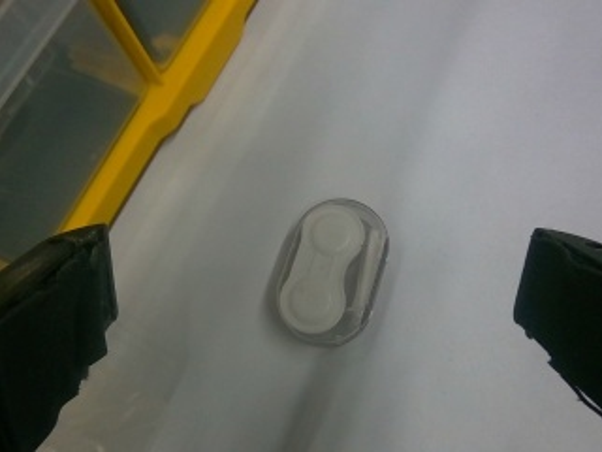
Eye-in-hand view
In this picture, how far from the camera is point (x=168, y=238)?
20.3 centimetres
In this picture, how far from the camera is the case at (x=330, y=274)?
17.3 centimetres
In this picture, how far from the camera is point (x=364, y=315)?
17.6 centimetres
